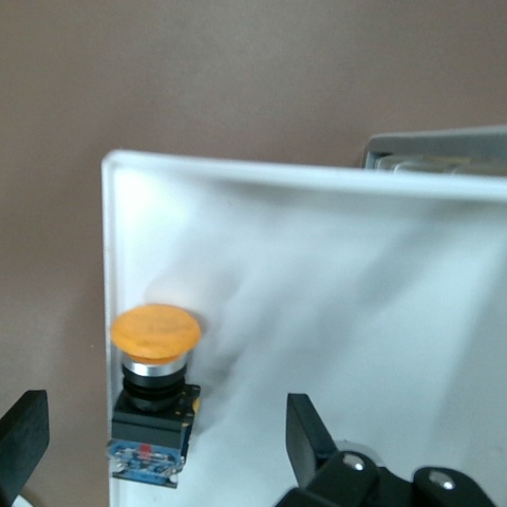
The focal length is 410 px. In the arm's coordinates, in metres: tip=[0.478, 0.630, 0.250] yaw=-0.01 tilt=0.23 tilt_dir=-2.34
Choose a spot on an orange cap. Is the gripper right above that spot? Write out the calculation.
Orange cap: at (154, 333)
Where the gripper would land: (180, 376)
Gap right in the image: about -0.009 m
Gap up in the image: about 0.022 m
Image right, in the arm's axes = (cos(yaw), sin(yaw)) = (cos(-0.01), sin(-0.01)) = (1.000, -0.010)
Image up, in the arm's axes = (-sin(yaw), cos(yaw)) = (0.010, 1.000)
Move = gap right * image right + gap up * image up = -0.009 * (1.000, -0.010) + 0.022 * (0.010, 1.000) = (-0.009, 0.022) m
Goal = tip + move = (0.478, 0.630) + (-0.009, 0.022) = (0.469, 0.652) m
Distance to move = sqrt((-0.009)^2 + 0.022^2) = 0.024 m
Lined up (within 0.02 m)? 0.024 >= 0.02, so no
